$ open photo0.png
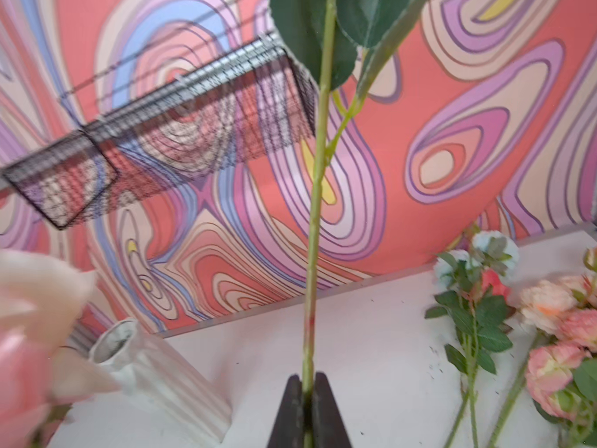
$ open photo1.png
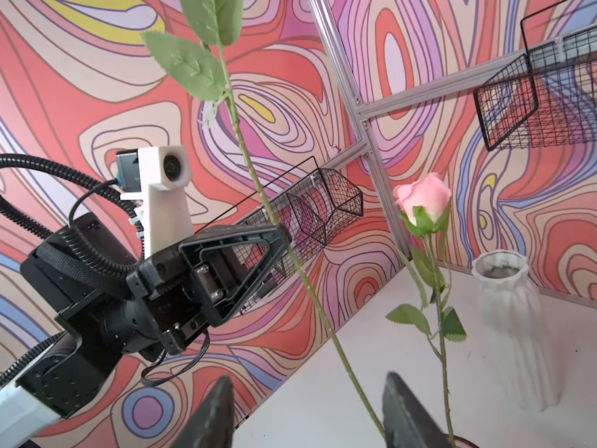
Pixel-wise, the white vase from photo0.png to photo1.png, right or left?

Right

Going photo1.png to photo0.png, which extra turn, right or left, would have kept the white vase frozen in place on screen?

Left

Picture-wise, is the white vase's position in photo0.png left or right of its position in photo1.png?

Left

